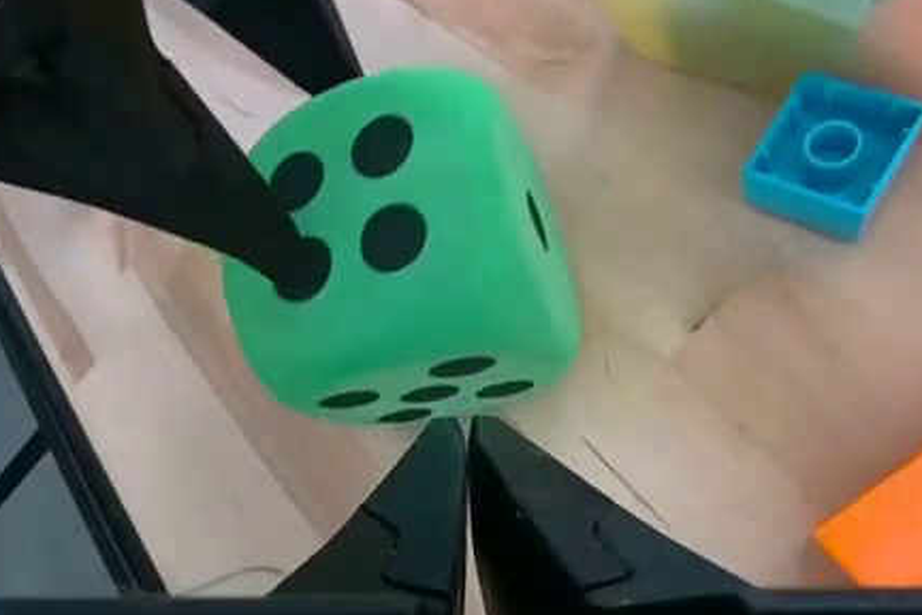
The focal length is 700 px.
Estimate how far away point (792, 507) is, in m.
0.182
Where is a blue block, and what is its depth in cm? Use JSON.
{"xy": [824, 163], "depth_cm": 18.1}
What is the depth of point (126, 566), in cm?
27.8
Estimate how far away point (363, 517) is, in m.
0.073
